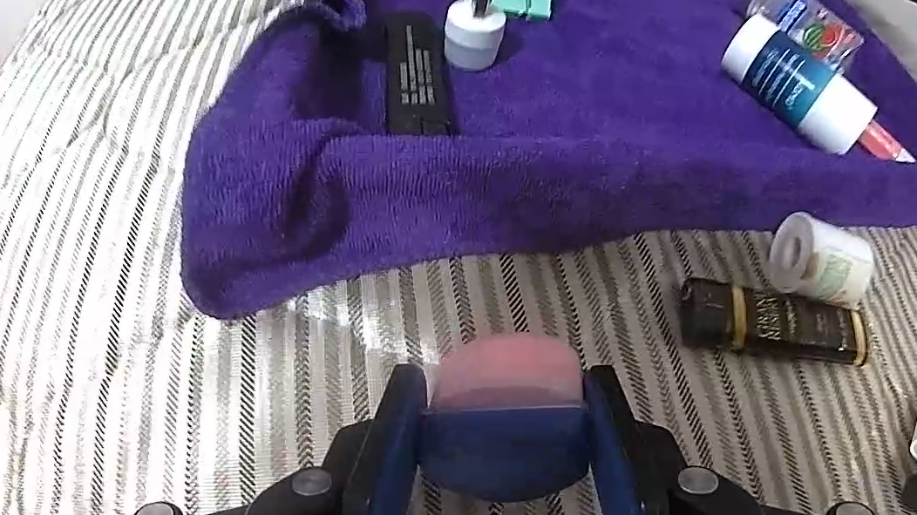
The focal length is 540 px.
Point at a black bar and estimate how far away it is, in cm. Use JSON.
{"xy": [420, 75], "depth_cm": 18.5}
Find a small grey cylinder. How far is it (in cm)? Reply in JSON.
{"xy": [474, 36], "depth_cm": 19.1}
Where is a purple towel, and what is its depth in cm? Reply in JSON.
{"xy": [599, 171], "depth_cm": 14.9}
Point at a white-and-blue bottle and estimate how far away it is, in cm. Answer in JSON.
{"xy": [799, 84], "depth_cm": 20.6}
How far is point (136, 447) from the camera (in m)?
0.113
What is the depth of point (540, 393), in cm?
10.8
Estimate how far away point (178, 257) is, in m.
0.147
